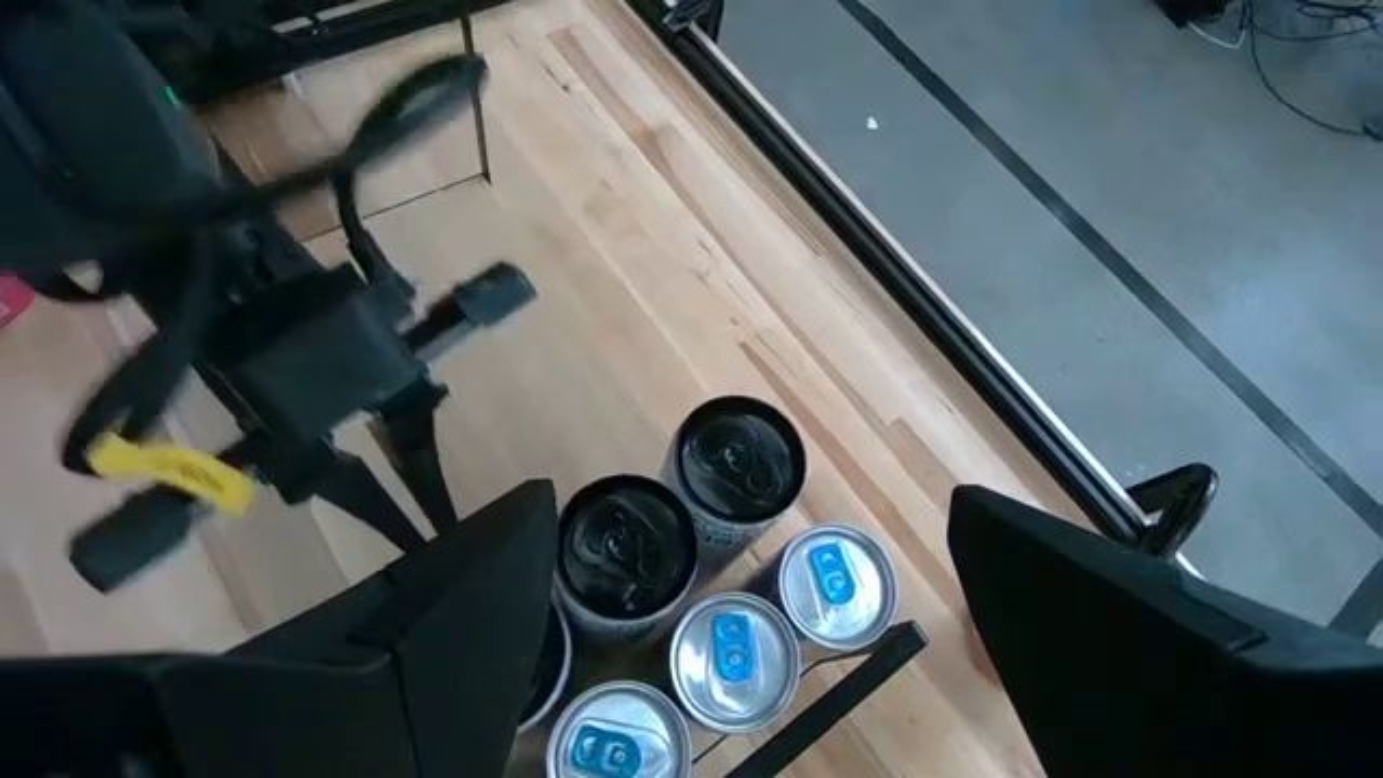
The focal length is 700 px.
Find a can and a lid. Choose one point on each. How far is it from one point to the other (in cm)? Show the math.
Can: pixel (621, 735), depth ≈ 25.3 cm
Lid: pixel (731, 655), depth ≈ 27.0 cm
Difference across the image ≈ 4.7 cm
Depth difference = 27.0 - 25.3 = 1.7 cm
Straight-line distance = √(difference across the image² + depth difference²) = √(4.7² + 1.7²) = 5.0 cm
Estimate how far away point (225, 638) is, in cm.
39.6
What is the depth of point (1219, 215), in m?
2.019
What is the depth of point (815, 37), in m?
2.042
